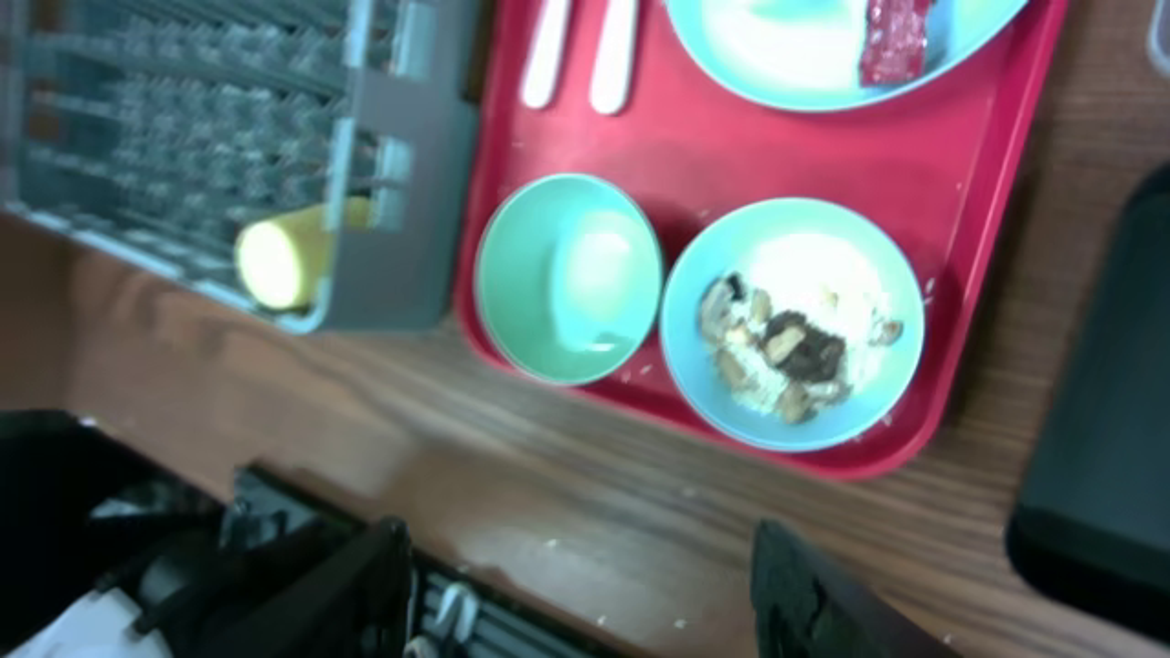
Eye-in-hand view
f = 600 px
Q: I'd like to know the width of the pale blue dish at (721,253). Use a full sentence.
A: Side to side, the width of the pale blue dish at (721,253) is about 12.0 cm.
